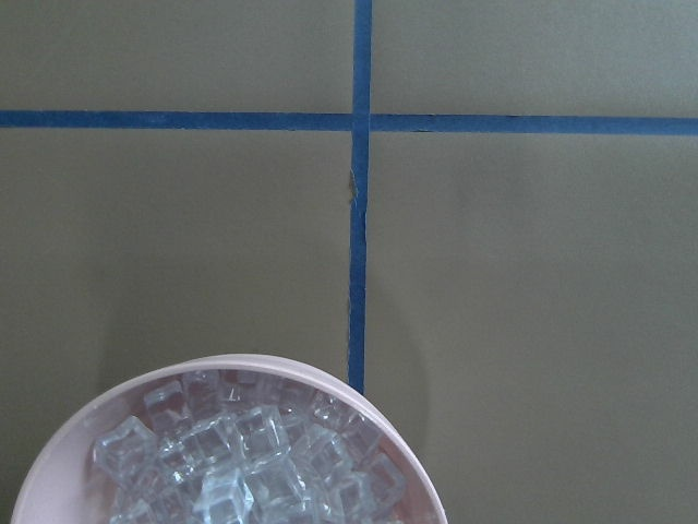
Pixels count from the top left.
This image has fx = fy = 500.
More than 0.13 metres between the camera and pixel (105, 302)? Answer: yep
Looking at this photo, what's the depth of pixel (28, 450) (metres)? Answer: Looks like 0.324 metres.
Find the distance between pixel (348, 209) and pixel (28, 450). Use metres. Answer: It comes to 0.258 metres.
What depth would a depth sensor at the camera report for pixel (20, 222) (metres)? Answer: Approximately 0.309 metres.
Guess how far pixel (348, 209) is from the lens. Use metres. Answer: 0.306 metres from the camera.
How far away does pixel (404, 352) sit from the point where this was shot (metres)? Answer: Pixel (404, 352) sits about 0.315 metres away.
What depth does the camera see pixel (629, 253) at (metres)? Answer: The depth is 0.307 metres.
